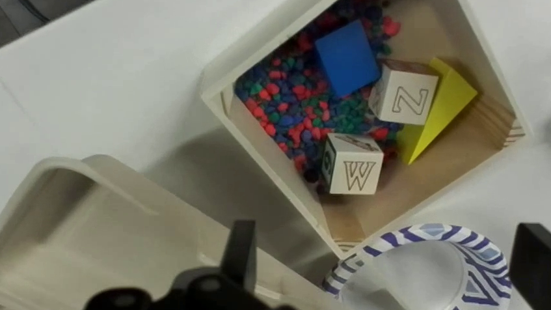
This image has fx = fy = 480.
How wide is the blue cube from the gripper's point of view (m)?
0.030 m
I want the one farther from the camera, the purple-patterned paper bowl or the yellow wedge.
the purple-patterned paper bowl
